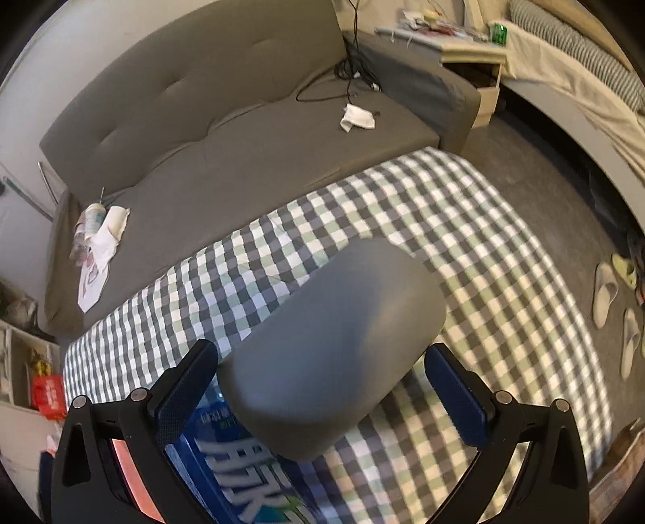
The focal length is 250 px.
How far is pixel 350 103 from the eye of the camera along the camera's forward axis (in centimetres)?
59.2

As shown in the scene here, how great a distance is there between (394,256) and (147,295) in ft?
0.73

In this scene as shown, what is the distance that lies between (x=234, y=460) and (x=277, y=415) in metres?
0.04

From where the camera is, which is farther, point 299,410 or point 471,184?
point 471,184

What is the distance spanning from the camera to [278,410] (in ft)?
0.27

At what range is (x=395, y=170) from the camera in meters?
0.20

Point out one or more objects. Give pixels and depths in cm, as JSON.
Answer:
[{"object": "blue bottle", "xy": [234, 464], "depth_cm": 8.4}, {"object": "grey cup", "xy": [335, 347], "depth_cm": 9.1}]

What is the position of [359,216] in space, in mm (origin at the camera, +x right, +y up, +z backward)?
(28, 42, -187)

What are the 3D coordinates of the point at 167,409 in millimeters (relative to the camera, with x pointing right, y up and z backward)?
(-51, -45, -61)

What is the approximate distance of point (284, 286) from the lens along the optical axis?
0.573 feet

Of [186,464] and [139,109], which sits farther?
[139,109]

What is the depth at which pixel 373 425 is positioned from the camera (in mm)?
129

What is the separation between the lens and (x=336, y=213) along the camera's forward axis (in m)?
0.19

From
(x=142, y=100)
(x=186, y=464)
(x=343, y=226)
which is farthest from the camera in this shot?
(x=142, y=100)

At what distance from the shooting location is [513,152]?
2.675 ft

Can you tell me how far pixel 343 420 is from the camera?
87 millimetres

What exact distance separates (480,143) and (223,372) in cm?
124.7

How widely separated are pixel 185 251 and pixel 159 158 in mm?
478
